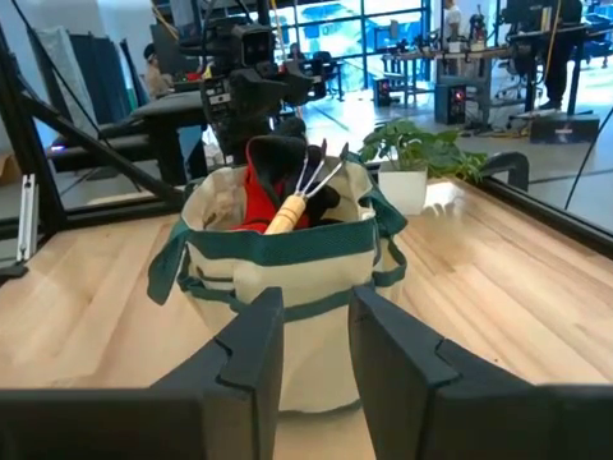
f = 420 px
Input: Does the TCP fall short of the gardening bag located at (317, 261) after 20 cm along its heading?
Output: no
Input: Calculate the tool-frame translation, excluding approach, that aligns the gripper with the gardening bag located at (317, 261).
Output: right 1.1 cm; down 4.4 cm
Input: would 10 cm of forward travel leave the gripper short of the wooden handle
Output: yes
